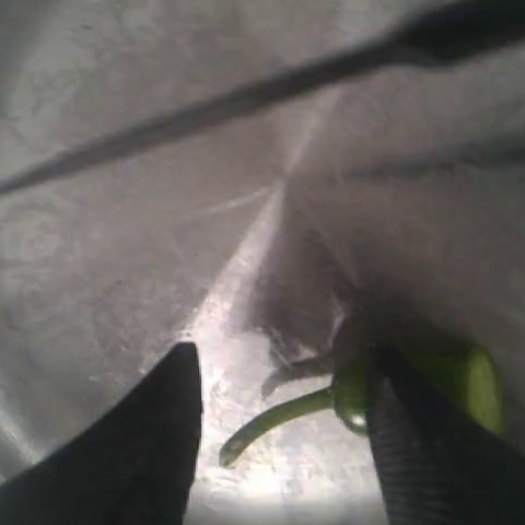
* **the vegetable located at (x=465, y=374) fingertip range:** 0.06m
